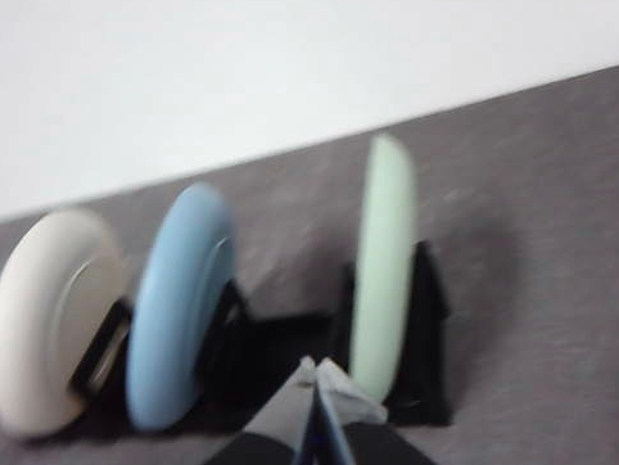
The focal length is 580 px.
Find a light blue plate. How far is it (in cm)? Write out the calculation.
Pixel: (191, 262)
Opposite edges: (143, 429), (213, 189)
Span in pixels = √((213 - 143)² + (429 - 189)²) = 250 px
Physical span ≈ 18.4 cm
Distance = focal length · physical span / span in pixels = 580 · 18.4 / 250 = 42.7 cm
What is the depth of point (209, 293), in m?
0.44
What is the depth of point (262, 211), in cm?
72.5
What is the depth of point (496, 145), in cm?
64.4
